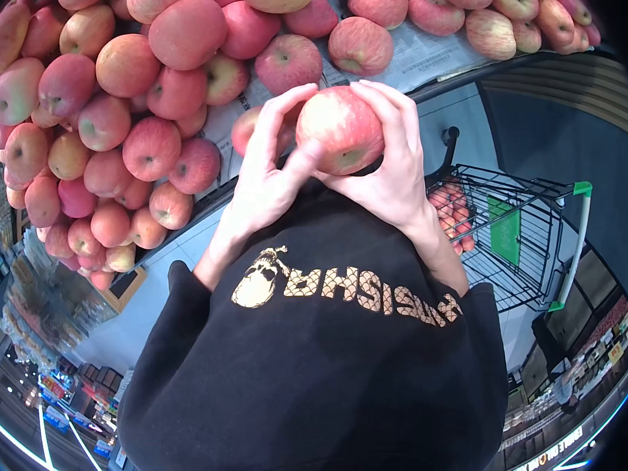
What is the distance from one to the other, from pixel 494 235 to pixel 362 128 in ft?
2.933

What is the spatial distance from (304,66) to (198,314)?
0.287m

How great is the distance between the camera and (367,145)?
0.581ft

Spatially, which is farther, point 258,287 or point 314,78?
point 314,78

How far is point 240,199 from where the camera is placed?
21.1 cm

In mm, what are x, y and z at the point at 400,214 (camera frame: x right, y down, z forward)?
(82, -19, 218)

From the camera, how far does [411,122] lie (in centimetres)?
17.1

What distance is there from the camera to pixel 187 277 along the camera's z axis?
264 millimetres

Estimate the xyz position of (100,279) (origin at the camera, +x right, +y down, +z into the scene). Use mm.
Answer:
(-543, 116, 429)

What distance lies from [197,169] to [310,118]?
19.3 centimetres

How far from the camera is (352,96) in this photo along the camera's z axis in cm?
16.0

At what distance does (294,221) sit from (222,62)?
21.2 centimetres

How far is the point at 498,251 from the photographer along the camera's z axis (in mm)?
761

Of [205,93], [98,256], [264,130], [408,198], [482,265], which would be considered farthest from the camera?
[482,265]

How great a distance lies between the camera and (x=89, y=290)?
3.832ft

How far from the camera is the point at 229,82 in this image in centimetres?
23.2

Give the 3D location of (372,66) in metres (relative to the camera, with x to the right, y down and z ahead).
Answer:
(0.070, -0.190, 0.218)

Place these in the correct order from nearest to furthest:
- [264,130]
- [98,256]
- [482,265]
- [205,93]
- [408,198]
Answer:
1. [264,130]
2. [408,198]
3. [205,93]
4. [98,256]
5. [482,265]

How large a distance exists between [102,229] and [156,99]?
22.5 cm

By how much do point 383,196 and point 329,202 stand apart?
0.085 metres

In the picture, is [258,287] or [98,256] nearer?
[258,287]

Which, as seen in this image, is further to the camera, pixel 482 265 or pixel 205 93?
pixel 482 265

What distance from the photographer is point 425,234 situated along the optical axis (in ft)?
0.771
